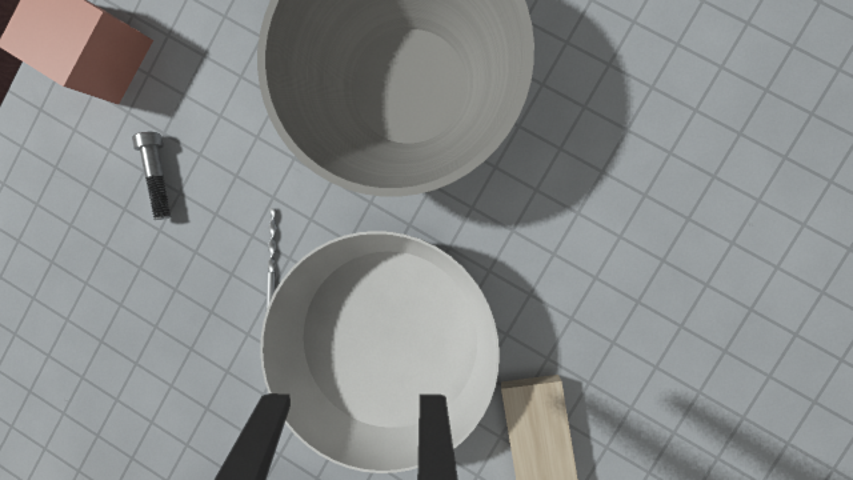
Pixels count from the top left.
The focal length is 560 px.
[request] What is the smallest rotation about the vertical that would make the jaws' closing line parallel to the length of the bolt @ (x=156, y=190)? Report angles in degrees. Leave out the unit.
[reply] 79
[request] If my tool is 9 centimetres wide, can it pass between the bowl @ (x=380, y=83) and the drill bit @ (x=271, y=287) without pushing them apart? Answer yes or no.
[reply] no
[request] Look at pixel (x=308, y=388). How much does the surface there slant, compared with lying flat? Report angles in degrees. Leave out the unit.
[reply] 60
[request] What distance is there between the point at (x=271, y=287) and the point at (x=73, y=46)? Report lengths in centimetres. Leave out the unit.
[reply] 13
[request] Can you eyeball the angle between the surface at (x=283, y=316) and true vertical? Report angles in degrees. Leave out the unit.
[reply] 16
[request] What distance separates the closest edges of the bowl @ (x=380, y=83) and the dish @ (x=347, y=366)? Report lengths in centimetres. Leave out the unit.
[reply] 2
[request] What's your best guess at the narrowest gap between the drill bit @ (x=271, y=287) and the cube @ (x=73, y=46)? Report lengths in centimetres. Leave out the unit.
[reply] 9
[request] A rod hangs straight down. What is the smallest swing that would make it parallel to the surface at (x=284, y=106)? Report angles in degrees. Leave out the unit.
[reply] 21
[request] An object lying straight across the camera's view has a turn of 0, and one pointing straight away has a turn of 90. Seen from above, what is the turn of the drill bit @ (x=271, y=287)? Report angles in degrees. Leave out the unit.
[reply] 88
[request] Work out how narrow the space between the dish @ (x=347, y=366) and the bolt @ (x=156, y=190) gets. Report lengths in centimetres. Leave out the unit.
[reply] 7
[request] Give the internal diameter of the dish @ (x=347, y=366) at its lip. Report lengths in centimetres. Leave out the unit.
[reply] 9
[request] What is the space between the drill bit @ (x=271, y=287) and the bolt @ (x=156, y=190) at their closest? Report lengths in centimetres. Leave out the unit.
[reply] 5
